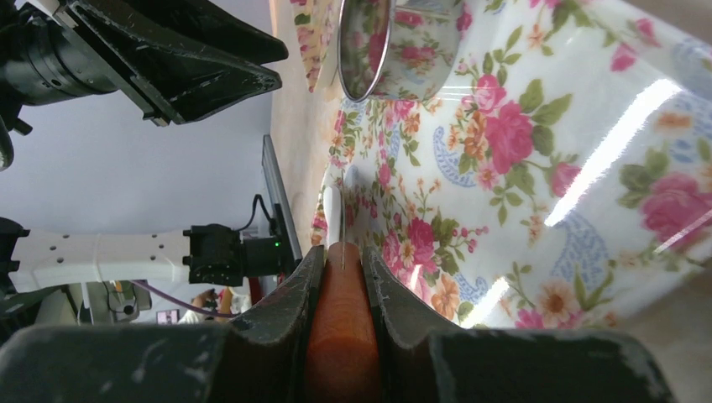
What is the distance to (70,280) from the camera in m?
0.465

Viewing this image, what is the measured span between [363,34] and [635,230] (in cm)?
17.5

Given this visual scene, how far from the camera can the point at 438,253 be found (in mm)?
186

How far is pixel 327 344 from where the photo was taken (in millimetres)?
71

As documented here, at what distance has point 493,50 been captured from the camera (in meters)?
0.144

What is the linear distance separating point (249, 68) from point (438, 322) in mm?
228

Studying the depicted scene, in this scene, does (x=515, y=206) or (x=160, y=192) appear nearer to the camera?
(x=515, y=206)

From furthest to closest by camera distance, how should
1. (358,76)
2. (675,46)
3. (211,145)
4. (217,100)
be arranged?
1. (211,145)
2. (217,100)
3. (358,76)
4. (675,46)

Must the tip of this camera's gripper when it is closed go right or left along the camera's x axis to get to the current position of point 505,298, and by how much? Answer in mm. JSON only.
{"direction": "right", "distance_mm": 64}

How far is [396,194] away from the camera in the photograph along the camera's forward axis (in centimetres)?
22.5

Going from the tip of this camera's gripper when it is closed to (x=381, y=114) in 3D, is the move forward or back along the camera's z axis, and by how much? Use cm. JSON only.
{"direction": "forward", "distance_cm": 9.3}

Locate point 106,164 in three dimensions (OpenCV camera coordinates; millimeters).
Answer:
(-505, -81, 726)

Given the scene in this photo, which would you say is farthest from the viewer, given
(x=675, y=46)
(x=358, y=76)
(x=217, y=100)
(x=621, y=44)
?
(x=217, y=100)

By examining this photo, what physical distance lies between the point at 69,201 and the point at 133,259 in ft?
1.342

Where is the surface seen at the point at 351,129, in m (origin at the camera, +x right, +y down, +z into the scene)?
(-0.004, -0.059, 0.288)

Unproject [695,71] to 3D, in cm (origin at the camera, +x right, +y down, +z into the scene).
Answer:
(8.0, -3.1, 8.4)

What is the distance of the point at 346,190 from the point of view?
313 millimetres

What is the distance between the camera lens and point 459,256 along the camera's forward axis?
0.558ft

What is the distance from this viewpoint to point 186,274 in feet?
1.701

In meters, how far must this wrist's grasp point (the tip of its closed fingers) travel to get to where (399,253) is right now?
0.082

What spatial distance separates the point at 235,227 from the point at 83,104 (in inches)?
16.60

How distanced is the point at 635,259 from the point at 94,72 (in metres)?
0.317

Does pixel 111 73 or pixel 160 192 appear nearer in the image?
pixel 111 73

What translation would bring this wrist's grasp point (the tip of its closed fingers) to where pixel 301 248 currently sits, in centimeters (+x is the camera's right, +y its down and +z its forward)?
(-7.6, 4.4, 37.4)

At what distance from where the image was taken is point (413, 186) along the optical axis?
0.206 metres

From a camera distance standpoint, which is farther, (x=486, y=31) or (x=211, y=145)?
(x=211, y=145)
